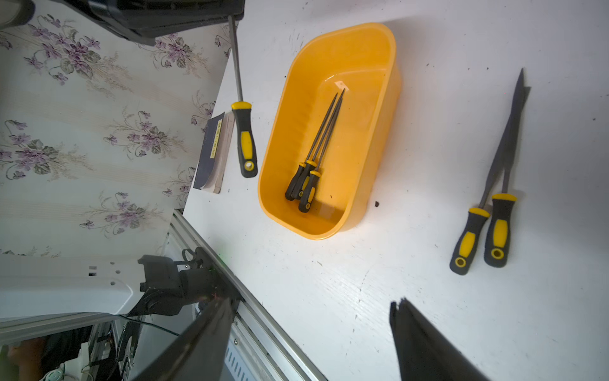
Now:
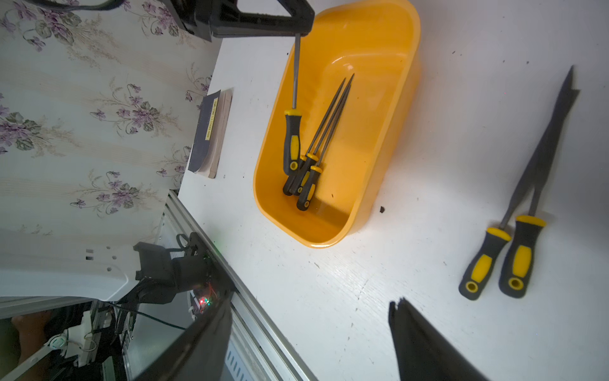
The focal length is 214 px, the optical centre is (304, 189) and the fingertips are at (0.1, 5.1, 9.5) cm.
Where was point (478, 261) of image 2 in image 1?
[463, 238]
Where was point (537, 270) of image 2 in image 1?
[514, 239]
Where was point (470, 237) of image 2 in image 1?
[456, 219]
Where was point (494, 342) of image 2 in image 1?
[485, 312]
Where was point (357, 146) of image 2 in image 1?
[350, 150]
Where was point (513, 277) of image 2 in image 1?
[494, 248]
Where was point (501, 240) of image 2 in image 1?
[482, 217]
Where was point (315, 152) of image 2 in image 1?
[313, 158]
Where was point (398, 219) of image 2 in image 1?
[391, 211]
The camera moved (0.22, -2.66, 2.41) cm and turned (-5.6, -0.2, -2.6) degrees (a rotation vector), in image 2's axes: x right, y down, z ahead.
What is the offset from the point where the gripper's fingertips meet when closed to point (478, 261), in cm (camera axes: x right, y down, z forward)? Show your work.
In image 1: (463, 238)
Lens distortion: small
Without the rotation = (463, 238) rotated by (5.6, 0.2, 2.6) degrees = (459, 224)
Parallax in y = 224 − 261 = -37 px
Pixels from centre = 224 − 189 = 35 px
Depth = (focal length × move down − pixels from centre × move ahead) ÷ parallax = (214 × (-2.66) − 35 × 2.41) ÷ (-37) = (-569.24 − 84.35) ÷ (-37) = -653.59 ÷ (-37) = 17.7 cm
Right of the camera ≈ 14.4 cm
Down from the camera ≈ 5.5 cm
From the fingertips = (right, down, depth) − fingertips = (14.4, 5.5, 17.7) − (0.1, 5.1, 9.5) = (14.3, 0.4, 8.2) cm
Between the fingers? no
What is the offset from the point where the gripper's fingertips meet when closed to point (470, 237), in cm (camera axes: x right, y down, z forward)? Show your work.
In image 1: (456, 219)
Lens distortion: small
Without the rotation = (456, 219) rotated by (5.6, 0.2, 2.6) degrees = (455, 205)
Parallax in y = 205 − 237 = -32 px
Pixels from centre = 205 − 189 = 16 px
Depth = (focal length × move down − pixels from centre × move ahead) ÷ parallax = (214 × (-2.66) − 16 × 2.41) ÷ (-32) = (-569.24 − 38.56) ÷ (-32) = -607.8 ÷ (-32) = 19.0 cm
Right of the camera ≈ 14.8 cm
Down from the camera ≈ 4.0 cm
From the fingertips = (right, down, depth) − fingertips = (14.8, 4.0, 19.0) − (0.1, 5.1, 9.5) = (14.7, -1.1, 9.5) cm
Between the fingers? no
